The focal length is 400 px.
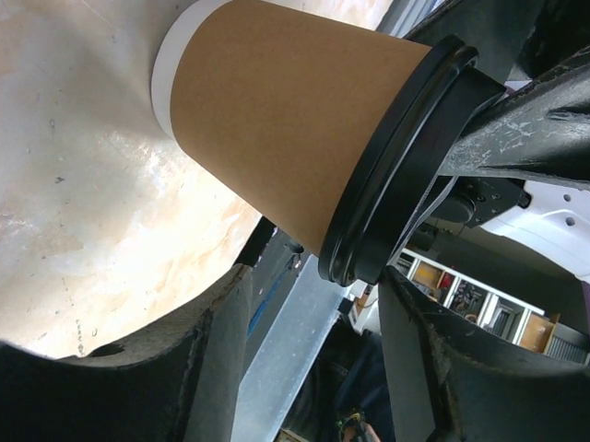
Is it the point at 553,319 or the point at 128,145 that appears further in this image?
the point at 553,319

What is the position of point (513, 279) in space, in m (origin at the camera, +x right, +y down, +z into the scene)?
(2.028, 0.543, 3.602)

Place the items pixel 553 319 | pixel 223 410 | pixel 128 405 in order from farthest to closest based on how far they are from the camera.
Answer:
pixel 553 319 → pixel 223 410 → pixel 128 405

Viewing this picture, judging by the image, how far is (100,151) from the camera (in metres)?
0.137

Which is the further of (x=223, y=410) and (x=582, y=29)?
(x=582, y=29)

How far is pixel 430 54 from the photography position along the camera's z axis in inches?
3.98

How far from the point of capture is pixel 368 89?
10.4 cm

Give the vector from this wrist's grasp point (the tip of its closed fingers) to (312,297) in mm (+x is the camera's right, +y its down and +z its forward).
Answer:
(17, 82, 379)

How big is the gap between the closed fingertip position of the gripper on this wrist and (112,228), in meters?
0.080

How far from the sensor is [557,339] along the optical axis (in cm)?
335.6

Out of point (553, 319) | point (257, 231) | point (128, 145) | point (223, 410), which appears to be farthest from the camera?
point (553, 319)

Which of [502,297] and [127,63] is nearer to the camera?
[127,63]

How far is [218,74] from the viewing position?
0.125 metres

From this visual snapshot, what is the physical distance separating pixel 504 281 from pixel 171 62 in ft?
13.327

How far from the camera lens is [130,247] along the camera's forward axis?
17.3 cm

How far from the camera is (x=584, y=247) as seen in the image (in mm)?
305

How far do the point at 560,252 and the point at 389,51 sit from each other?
29.6cm

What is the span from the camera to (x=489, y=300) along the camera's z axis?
11.679 ft

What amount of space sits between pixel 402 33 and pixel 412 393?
15.20 inches

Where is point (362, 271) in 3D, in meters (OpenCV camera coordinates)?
(0.019, 0.014, 0.112)

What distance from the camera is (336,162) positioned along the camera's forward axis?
0.344 ft

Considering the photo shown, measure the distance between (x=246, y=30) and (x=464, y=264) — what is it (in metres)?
4.021

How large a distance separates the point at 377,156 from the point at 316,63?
0.035m

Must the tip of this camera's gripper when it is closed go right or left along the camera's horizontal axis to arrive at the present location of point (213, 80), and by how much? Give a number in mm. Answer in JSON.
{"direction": "left", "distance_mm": 32}

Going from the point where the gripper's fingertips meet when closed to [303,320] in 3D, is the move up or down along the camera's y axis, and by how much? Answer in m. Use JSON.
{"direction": "down", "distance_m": 0.116}

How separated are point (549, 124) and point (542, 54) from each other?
0.247 feet

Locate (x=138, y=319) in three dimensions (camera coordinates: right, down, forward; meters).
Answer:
(-0.078, 0.049, 0.201)
